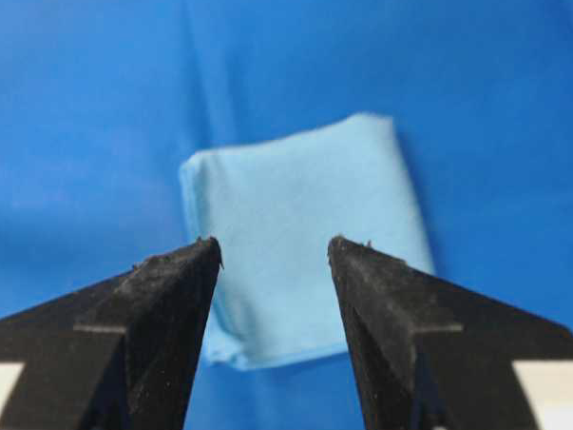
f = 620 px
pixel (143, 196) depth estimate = 417 mm.
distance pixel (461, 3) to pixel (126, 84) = 255 mm.
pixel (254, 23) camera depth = 470 mm.
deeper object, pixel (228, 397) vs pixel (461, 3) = Pixel (461, 3).
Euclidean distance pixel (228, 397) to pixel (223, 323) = 42 mm.
